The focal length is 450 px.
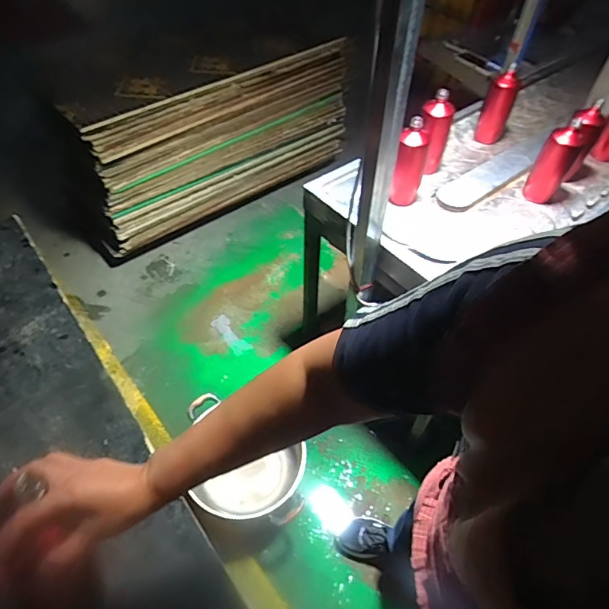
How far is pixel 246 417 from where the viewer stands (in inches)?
16.79

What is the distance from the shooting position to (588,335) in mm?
209

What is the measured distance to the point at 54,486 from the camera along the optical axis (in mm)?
423

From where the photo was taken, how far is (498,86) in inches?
49.10

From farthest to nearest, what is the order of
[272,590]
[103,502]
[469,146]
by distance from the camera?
1. [469,146]
2. [272,590]
3. [103,502]

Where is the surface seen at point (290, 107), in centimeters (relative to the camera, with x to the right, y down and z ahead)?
(-6.3, -87.6, 200.1)

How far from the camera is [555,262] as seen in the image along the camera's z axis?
0.206m

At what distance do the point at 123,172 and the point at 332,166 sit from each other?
1.157 m

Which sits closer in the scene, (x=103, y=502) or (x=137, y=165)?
(x=103, y=502)

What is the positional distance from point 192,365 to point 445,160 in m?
1.039

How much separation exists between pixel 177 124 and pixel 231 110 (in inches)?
10.78

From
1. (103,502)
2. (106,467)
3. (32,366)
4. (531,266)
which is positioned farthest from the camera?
(32,366)

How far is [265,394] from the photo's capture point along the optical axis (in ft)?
1.389

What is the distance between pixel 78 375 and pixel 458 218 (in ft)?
2.932

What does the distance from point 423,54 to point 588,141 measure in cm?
106.0

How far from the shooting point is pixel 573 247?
204 mm

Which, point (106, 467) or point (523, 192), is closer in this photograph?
point (106, 467)

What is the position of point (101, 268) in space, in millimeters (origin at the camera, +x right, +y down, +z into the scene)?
(-840, -150, 1854)

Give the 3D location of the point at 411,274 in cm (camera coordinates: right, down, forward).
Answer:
(24.1, -6.8, 101.0)

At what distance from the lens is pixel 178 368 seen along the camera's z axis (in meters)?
1.562

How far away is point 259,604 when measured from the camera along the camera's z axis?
3.733 feet

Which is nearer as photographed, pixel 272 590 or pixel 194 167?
pixel 272 590

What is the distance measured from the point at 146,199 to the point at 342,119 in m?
1.072
